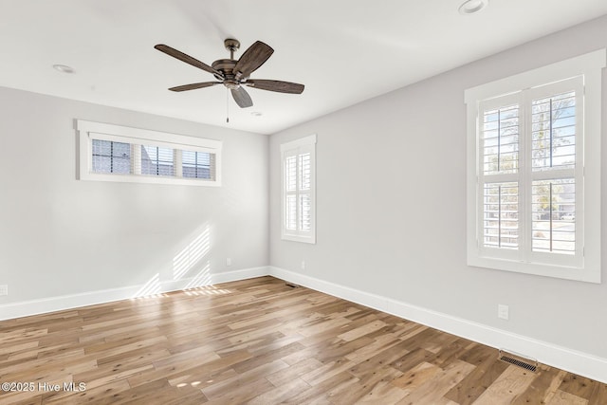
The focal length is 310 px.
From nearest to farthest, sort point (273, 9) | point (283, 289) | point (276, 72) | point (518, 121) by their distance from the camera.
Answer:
point (273, 9) → point (518, 121) → point (276, 72) → point (283, 289)

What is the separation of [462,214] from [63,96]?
201 inches

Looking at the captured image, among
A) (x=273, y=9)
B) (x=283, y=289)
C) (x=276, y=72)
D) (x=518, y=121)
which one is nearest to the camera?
(x=273, y=9)

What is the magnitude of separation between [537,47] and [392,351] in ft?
9.90

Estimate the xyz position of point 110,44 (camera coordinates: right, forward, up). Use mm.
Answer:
(-1723, 2754, 1414)

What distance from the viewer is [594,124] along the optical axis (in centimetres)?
239

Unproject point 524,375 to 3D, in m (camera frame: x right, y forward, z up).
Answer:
(1.77, 2.46, -1.38)

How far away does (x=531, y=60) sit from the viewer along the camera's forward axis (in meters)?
2.74

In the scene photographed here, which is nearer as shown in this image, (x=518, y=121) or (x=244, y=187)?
(x=518, y=121)

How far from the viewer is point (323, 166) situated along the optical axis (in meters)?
4.89

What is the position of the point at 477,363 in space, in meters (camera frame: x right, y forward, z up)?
(1.49, 2.65, -1.38)

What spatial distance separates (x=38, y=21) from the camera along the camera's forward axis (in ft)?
7.95

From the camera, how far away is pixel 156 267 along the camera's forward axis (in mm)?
4809

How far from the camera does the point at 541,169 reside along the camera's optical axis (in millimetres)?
2656

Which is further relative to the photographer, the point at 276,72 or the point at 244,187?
the point at 244,187

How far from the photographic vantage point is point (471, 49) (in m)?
2.89

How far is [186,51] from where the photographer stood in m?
2.89

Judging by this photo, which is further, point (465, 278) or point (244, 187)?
point (244, 187)

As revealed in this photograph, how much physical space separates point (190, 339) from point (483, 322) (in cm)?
294

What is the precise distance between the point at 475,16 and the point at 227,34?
1.99 meters

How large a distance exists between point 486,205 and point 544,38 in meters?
1.52

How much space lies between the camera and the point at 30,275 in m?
3.89

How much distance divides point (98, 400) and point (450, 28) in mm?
3901
